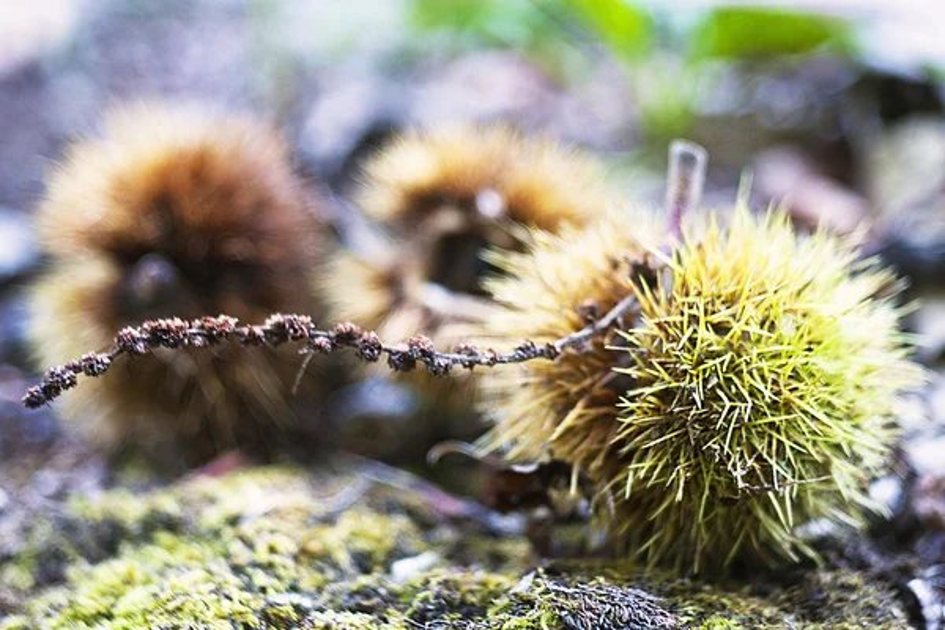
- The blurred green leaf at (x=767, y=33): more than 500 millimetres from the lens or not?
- No
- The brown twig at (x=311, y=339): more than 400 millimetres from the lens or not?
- No
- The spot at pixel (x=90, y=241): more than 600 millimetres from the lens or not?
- No
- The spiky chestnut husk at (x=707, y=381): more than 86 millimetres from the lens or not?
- Yes
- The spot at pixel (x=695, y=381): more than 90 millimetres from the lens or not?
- Yes
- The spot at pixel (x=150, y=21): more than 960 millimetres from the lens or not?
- No
